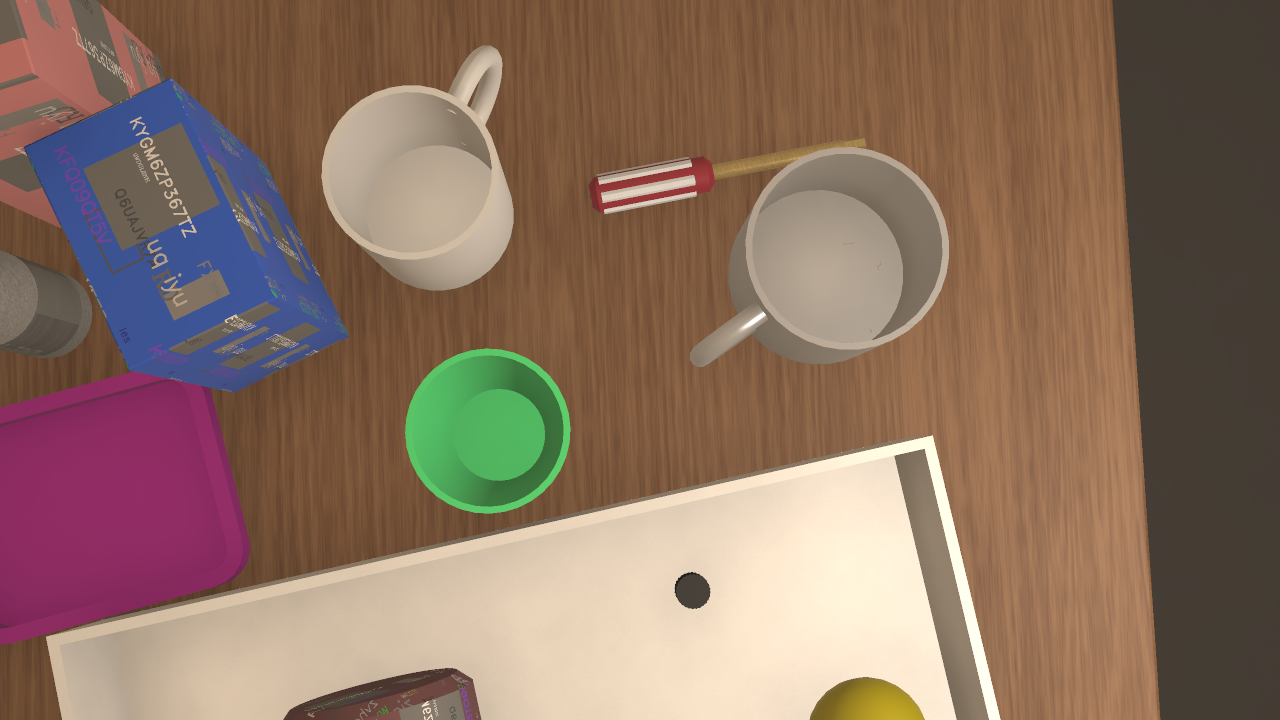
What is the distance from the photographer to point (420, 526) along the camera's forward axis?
730mm

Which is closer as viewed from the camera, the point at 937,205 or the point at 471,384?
the point at 937,205

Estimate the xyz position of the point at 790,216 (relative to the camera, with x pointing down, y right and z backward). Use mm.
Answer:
(-72, 75, -742)

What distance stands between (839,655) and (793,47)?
1.000ft

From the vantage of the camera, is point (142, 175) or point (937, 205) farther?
point (937, 205)

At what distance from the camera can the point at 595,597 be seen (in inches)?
28.59

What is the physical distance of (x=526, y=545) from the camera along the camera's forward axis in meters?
0.73

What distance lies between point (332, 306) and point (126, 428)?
0.12 m

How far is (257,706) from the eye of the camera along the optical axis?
71.8cm

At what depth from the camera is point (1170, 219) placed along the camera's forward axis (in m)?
1.42

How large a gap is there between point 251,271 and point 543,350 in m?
0.20

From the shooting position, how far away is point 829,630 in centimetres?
72.8

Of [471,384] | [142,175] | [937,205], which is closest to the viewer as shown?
[142,175]

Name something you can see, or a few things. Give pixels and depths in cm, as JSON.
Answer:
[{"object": "box", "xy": [185, 242], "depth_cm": 57.2}]

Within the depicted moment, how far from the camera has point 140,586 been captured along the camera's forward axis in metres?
0.72

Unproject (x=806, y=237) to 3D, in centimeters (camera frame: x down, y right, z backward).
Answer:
(-6.1, 8.3, -74.1)

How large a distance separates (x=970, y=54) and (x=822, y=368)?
7.00 inches

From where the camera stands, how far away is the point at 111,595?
720 mm
